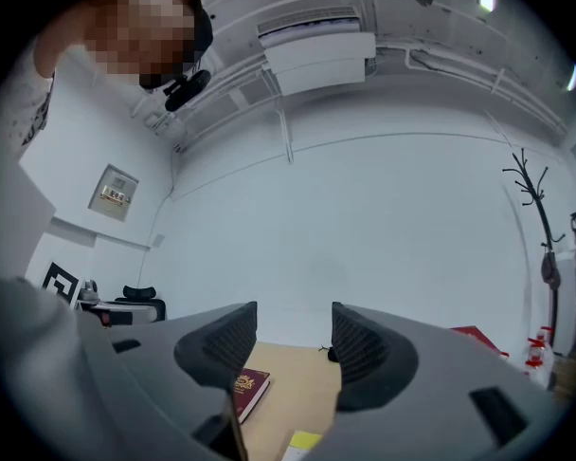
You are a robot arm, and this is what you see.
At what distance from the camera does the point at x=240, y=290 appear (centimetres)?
about 87.4 cm
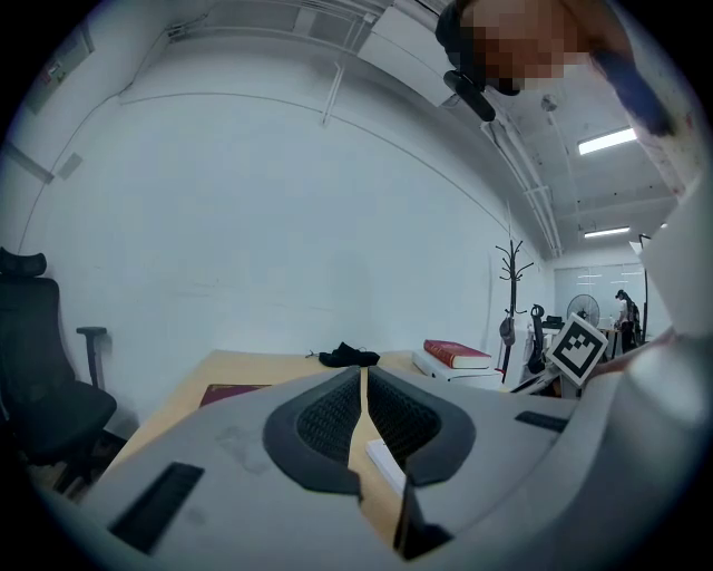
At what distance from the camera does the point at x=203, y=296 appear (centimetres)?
about 51.9 cm
